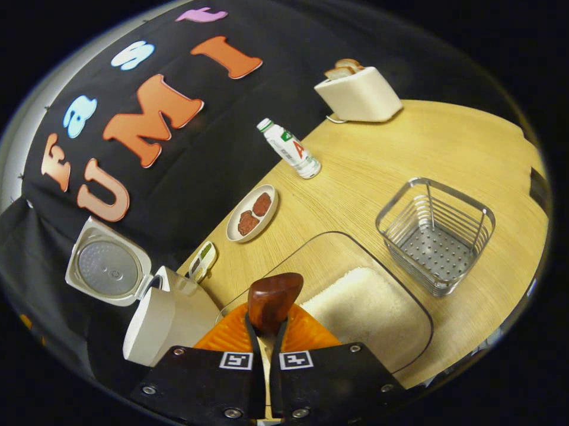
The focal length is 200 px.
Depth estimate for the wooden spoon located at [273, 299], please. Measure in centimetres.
I'd say 9.5 cm.
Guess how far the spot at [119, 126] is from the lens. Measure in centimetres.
44.2 cm from the camera.
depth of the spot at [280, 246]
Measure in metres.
0.397 m, roughly.
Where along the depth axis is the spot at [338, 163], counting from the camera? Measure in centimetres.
Close to 44.7 cm.
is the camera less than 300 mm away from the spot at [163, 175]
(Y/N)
N
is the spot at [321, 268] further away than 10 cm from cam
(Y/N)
Y
